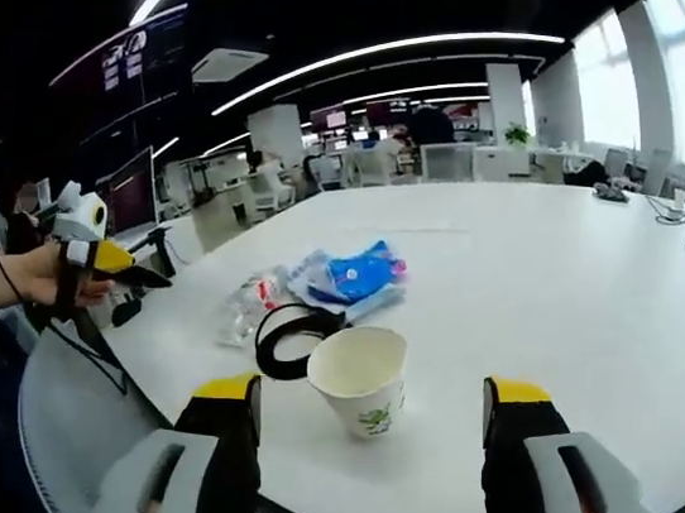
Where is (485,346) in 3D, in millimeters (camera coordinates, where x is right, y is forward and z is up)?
(153, 246, -98)

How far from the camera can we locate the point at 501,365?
0.217m

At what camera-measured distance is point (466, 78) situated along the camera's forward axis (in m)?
4.398

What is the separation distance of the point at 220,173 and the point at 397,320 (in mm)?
6015

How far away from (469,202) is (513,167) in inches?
174.69

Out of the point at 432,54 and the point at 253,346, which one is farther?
the point at 432,54

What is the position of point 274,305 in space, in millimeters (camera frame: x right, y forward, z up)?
(-103, 390, -73)

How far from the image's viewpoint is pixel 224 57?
2317 millimetres

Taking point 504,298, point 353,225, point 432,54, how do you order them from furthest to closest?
point 432,54 > point 353,225 > point 504,298

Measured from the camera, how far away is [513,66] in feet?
11.822

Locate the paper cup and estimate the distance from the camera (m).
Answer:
[362,380], 0.221 m

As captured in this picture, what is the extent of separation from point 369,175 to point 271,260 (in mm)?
2361

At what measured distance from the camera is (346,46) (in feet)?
10.803

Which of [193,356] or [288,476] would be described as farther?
[193,356]

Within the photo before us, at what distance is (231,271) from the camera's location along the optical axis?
0.608 metres

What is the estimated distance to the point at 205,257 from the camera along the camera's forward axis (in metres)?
0.773

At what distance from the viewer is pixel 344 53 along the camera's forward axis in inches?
132.95

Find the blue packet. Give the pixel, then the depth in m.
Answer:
(357, 272), 0.410 m

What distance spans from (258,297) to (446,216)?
513 mm
